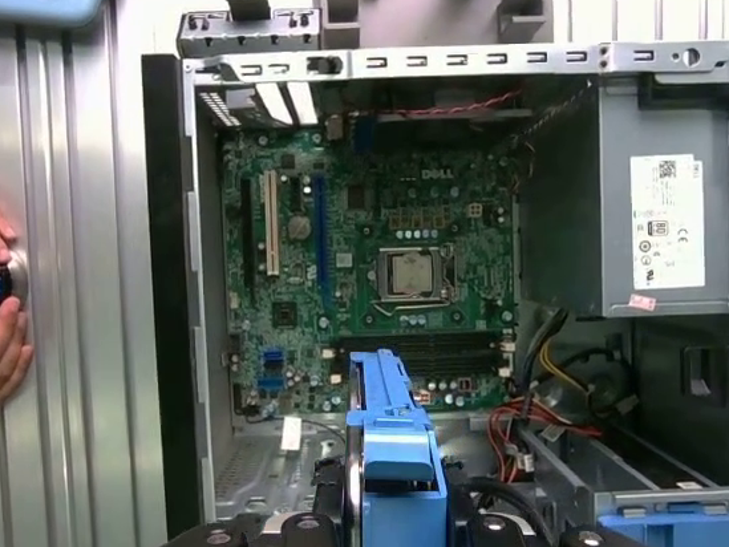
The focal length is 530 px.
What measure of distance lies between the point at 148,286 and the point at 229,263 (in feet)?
0.27

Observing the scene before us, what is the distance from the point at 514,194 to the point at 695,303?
0.18 meters

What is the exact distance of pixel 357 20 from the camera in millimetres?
431

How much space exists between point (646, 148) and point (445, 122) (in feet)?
0.38

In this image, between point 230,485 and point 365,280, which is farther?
point 365,280

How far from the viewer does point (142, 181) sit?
45.5 centimetres

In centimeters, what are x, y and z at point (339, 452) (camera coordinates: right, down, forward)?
(-2.0, 14.1, 41.2)

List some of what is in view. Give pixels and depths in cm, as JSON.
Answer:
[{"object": "blue bracket", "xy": [396, 478], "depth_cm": 13.2}]

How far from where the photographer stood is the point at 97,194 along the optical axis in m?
0.45

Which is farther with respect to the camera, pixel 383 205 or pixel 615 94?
pixel 383 205

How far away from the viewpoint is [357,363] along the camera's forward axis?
0.26 metres

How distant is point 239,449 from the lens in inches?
16.46

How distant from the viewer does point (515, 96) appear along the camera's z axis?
12.03 inches

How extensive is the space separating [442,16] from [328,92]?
0.631 ft

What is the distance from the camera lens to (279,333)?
443 mm

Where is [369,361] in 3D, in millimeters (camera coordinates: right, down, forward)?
(2, 43, 256)

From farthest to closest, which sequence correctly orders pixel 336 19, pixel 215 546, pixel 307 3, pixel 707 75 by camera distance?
pixel 307 3 → pixel 336 19 → pixel 707 75 → pixel 215 546

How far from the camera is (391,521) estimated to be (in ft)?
0.42
